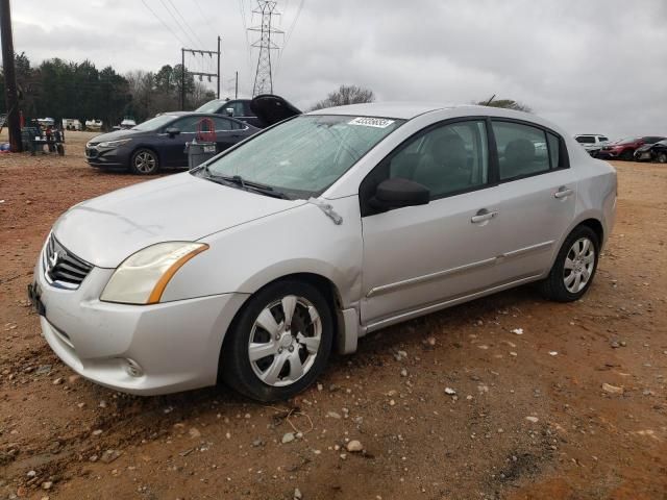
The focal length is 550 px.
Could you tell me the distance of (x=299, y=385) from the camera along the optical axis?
2.91m

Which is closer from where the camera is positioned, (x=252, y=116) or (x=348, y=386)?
(x=348, y=386)

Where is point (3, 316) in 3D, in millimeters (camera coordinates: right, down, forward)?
(-2289, 459, 3799)

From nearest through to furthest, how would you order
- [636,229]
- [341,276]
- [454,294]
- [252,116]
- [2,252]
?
[341,276]
[454,294]
[2,252]
[636,229]
[252,116]

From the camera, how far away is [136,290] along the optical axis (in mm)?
2428

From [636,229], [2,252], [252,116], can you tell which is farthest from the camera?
[252,116]

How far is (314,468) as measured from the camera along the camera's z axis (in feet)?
7.98

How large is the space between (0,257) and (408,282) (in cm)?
401

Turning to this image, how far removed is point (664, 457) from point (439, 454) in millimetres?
1093

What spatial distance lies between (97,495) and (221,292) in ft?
3.15

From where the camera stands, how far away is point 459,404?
2.99 metres

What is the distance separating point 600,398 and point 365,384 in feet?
4.47

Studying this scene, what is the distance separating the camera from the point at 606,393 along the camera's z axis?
10.6 feet

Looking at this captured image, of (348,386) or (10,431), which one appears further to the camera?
(348,386)

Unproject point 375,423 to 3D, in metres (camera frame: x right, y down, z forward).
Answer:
(0.21, 0.88, 2.78)

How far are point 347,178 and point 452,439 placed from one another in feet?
4.81

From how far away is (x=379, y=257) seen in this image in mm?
3061

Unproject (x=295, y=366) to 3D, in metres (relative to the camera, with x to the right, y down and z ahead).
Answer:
(-0.20, 0.61, 2.87)

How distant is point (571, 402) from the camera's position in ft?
10.1

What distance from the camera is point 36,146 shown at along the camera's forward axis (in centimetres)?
1485

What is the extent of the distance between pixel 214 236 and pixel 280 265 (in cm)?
34

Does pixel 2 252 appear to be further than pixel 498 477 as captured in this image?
Yes

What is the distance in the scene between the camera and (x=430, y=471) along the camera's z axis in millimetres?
2453
